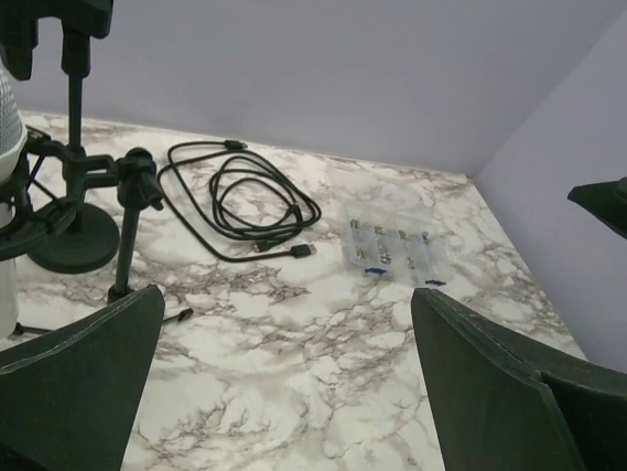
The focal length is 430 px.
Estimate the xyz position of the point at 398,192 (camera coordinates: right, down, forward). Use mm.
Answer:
(180, -91, 922)

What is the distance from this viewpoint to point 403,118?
0.895 meters

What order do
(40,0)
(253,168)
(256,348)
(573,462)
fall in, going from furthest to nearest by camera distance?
1. (253,168)
2. (256,348)
3. (40,0)
4. (573,462)

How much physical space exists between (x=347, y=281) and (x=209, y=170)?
0.296 m

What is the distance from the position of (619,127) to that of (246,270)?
0.761 meters

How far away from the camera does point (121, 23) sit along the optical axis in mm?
604

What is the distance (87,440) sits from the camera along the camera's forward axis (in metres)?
0.096

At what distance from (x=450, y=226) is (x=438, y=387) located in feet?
2.760

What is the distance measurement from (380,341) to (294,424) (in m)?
0.194

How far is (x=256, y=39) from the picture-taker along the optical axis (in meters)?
0.677

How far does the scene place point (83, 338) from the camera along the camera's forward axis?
0.096 meters

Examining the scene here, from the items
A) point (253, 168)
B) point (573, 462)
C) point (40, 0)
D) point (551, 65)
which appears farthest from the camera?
point (551, 65)

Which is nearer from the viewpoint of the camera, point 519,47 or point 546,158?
point 519,47

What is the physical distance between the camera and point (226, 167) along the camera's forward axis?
2.457 feet

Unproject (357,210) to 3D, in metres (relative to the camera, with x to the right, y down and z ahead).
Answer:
(0.083, -0.047, 0.816)

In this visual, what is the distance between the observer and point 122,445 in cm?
11.6

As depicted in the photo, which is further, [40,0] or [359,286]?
[359,286]

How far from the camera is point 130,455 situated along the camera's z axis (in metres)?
0.421

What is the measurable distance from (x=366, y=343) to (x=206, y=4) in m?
0.539

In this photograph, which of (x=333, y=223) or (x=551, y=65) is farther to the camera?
(x=551, y=65)

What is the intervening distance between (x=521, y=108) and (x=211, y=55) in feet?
2.270

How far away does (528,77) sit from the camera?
900 millimetres

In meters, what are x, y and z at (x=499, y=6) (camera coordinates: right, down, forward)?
(0.321, -0.395, 0.748)
